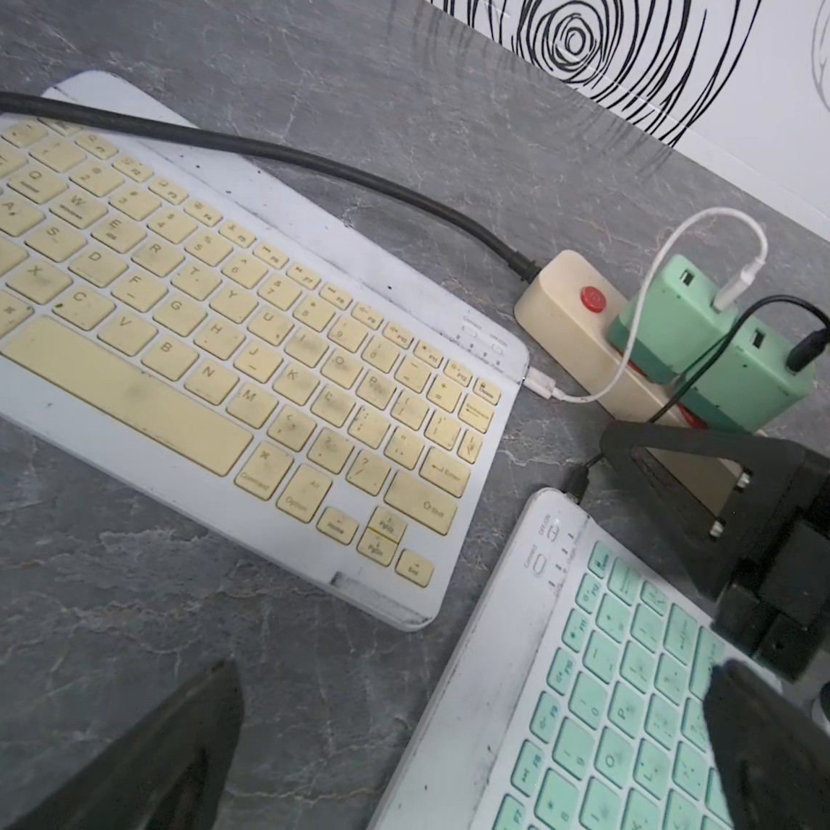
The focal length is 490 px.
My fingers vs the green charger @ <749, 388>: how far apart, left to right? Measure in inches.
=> About 4.9 inches to the right.
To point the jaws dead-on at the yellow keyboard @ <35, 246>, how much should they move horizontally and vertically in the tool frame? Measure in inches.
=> Move the gripper 6.5 inches to the left and 2.1 inches up.
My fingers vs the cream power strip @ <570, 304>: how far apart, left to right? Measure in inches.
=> About 2.0 inches to the right.
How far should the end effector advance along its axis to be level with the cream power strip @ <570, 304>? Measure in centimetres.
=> 19.0 centimetres ahead.
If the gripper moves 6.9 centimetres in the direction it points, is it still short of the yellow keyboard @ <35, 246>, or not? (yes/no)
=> Yes
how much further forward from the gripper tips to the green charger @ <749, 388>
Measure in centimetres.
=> Roughly 13.8 centimetres.
